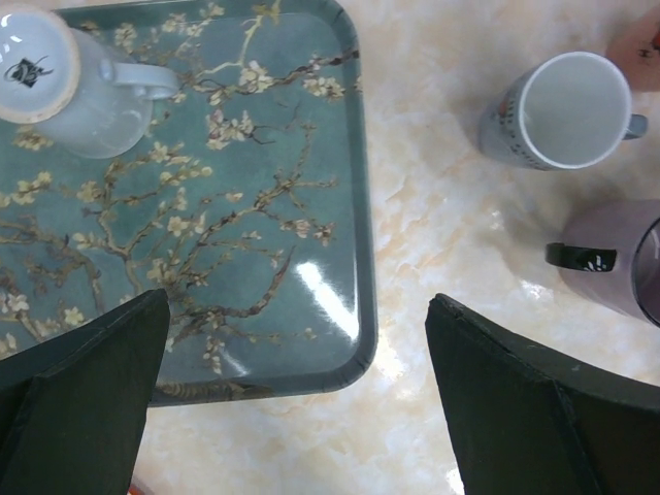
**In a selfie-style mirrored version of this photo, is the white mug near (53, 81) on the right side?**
yes

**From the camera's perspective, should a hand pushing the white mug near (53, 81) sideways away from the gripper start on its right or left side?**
right

